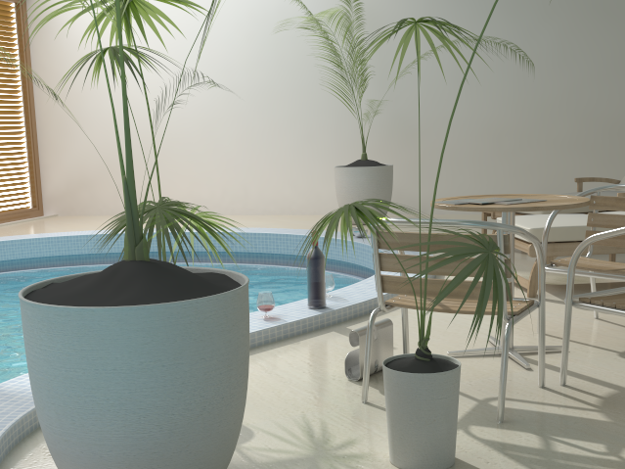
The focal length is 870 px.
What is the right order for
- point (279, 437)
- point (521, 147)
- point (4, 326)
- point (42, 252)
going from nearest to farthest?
point (279, 437), point (4, 326), point (42, 252), point (521, 147)

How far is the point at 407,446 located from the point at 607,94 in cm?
807

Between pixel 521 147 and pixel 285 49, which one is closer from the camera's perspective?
pixel 521 147

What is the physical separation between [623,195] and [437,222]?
134 inches

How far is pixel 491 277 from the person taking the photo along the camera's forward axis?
93.2 inches

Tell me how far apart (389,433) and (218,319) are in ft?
2.57

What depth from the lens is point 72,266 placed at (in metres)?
8.94

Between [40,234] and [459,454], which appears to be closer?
[459,454]

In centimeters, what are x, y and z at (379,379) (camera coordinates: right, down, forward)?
(29, 62, 373)

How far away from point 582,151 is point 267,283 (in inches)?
173

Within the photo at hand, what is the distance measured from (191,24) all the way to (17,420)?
28.8ft

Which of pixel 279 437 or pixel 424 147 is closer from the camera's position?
pixel 279 437

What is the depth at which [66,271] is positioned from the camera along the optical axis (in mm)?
8656

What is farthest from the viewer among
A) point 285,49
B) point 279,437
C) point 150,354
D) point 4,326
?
point 285,49

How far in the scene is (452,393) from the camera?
2.69 meters

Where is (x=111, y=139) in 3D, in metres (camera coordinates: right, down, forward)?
(-2.71, -1.28, 11.68)

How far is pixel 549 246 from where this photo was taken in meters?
5.37

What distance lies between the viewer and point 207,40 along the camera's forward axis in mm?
11123

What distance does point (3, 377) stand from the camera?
4828 millimetres

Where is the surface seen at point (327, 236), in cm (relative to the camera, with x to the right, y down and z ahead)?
(5, 1, 273)

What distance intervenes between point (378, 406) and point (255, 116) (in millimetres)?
8065

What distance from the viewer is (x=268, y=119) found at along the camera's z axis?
1103 cm

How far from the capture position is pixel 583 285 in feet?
18.9
